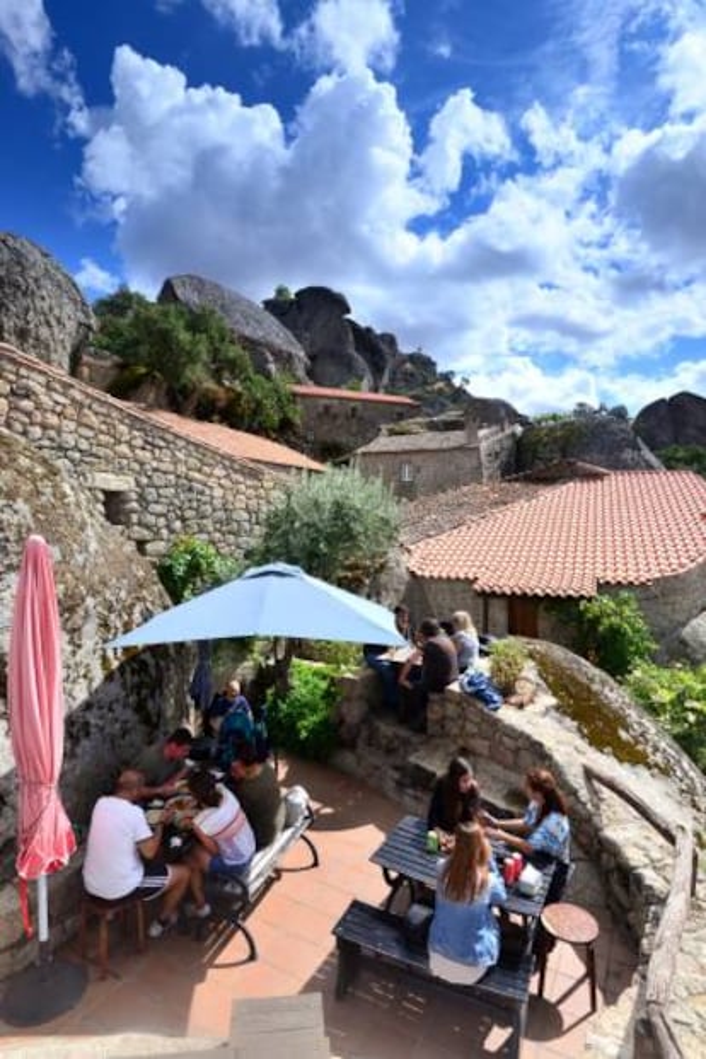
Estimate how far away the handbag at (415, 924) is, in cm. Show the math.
Endpoints: (421, 903), (411, 950)
Real size: about 32.6 cm
Size in the image = sqrt((421 - 411)^2 + (950 - 903)^2) = 48 px
Focal length: about 590 px
Depth = focal length * real size / size in the image = 590 * 32.6 / 48 = 400.7 cm
